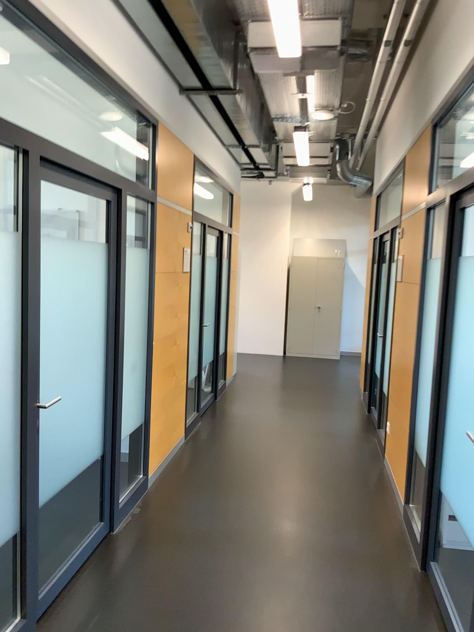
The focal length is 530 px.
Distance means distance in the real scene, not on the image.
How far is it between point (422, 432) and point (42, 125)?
3.41 meters

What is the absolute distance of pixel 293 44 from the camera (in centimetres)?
296

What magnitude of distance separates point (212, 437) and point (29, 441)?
3016 millimetres

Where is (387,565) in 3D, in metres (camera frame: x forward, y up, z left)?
(2.94, -1.43, -0.85)

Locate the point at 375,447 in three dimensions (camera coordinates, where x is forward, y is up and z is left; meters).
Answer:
(4.85, -1.27, -1.29)

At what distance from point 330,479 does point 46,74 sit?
150 inches

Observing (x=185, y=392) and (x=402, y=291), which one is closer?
(x=402, y=291)

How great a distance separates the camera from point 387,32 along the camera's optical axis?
158 inches

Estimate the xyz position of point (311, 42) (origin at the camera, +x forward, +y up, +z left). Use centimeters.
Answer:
(325, 165, -46)

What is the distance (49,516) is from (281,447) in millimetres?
2270

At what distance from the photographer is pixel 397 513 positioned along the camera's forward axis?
3.52 meters

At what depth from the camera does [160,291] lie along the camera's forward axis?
4.08 meters

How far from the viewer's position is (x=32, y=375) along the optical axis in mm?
2174

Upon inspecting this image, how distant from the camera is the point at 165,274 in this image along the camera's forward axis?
13.7ft

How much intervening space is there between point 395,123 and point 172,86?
1947 millimetres

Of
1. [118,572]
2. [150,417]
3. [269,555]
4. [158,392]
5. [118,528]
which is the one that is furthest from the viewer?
[158,392]

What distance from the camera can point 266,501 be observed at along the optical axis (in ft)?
12.0

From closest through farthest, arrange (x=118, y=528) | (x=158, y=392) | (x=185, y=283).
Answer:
(x=118, y=528) < (x=158, y=392) < (x=185, y=283)

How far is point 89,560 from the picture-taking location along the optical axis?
9.35 feet

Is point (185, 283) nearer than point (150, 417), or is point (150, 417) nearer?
point (150, 417)

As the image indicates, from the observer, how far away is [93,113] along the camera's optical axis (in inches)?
164

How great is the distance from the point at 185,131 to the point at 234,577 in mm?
3315

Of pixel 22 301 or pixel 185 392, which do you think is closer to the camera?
pixel 22 301
